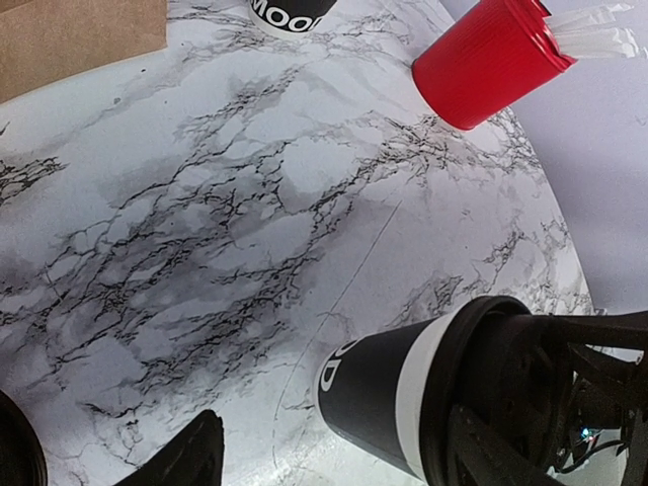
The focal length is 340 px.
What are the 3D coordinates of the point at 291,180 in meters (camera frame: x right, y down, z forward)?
(-0.026, -0.046, 0.226)

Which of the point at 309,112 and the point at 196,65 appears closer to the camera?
the point at 196,65

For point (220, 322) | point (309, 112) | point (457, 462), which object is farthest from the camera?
point (309, 112)

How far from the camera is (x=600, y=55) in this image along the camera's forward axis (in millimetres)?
194

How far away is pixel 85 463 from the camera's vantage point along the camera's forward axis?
0.399ft

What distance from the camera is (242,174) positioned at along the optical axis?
0.21 metres

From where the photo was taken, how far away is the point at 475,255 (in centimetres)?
29.9

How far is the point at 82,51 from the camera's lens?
155mm

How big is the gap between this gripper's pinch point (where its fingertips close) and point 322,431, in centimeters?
11.2

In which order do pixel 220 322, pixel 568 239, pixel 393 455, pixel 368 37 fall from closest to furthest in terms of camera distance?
pixel 393 455
pixel 220 322
pixel 368 37
pixel 568 239

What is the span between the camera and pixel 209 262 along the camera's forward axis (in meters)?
0.19

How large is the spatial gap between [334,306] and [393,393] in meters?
0.10

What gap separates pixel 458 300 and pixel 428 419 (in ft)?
0.64

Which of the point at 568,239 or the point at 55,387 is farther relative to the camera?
the point at 568,239

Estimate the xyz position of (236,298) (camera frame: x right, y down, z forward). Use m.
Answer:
(-0.053, 0.028, 0.188)

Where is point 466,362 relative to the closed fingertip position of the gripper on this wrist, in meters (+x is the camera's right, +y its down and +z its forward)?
(0.043, -0.017, 0.007)

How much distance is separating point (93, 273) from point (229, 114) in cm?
13.5

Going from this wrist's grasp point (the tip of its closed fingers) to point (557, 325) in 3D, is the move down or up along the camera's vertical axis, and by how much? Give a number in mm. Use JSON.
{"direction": "up", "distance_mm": 23}

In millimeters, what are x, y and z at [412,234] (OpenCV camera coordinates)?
(65, -12, 265)

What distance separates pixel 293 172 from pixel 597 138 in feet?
1.62

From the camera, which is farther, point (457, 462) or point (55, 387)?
point (55, 387)

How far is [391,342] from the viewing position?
0.14 m

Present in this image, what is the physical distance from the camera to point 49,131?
152 millimetres

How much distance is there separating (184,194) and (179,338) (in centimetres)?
8.3

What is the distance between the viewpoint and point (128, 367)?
0.15 m

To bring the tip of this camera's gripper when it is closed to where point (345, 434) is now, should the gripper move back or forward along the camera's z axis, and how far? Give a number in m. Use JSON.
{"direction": "forward", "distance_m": 0.073}
